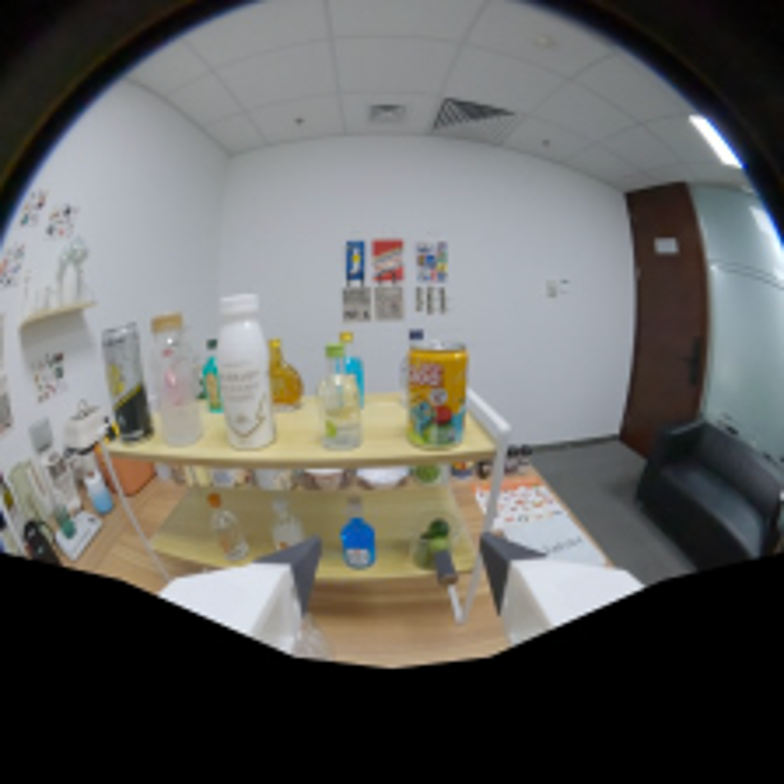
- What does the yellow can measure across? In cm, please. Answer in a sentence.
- The width across the yellow can works out to 4.9 centimeters.
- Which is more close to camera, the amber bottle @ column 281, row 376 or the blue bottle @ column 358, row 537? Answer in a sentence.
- Between the blue bottle @ column 358, row 537 and the amber bottle @ column 281, row 376, the nearer to the camera turns out to be the blue bottle.
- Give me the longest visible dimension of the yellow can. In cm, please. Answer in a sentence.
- The object referred to as the yellow can is roughly 8.8 centimeters long.
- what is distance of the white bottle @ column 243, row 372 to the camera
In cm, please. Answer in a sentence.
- The camera is separated from the white bottle @ column 243, row 372 by 25.5 centimeters.
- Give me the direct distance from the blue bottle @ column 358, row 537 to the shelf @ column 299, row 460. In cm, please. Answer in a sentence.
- The distance separating the blue bottle @ column 358, row 537 and the shelf is roughly 12.4 centimeters.
